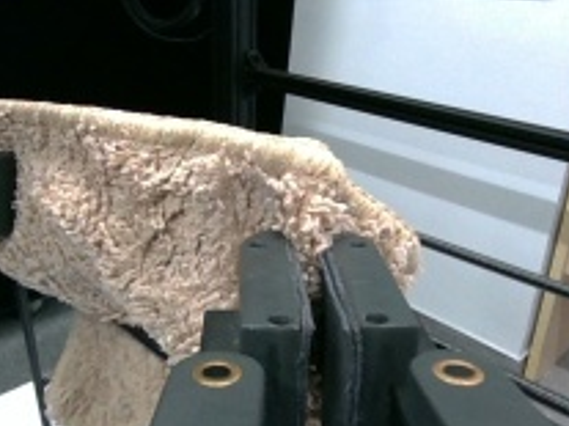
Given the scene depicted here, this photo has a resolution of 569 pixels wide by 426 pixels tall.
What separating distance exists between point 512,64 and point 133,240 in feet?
4.20

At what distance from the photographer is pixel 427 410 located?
0.06 metres

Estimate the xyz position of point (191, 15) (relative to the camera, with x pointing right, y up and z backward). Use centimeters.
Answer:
(-22.9, 47.9, -145.9)

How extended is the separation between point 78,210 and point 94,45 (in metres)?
1.32

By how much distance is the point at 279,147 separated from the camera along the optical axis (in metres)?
0.11

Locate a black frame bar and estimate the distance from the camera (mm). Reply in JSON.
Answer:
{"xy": [551, 144], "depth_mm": 964}

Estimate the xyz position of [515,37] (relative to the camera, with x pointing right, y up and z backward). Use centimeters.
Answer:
(46.9, 35.8, -126.1)

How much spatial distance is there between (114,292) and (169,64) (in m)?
1.44

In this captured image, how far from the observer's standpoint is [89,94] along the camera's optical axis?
4.552 feet

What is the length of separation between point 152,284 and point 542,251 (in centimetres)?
135.4

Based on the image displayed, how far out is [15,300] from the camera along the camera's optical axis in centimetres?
158.7

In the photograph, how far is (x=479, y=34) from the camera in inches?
51.51

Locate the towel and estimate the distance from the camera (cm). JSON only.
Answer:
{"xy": [166, 210], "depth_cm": 13.6}

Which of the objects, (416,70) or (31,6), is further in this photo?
(416,70)

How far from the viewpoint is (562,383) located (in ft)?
4.92

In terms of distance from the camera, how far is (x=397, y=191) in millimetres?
1581

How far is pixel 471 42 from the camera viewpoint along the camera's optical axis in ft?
4.35

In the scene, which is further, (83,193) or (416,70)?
(416,70)

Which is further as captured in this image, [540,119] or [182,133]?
[540,119]
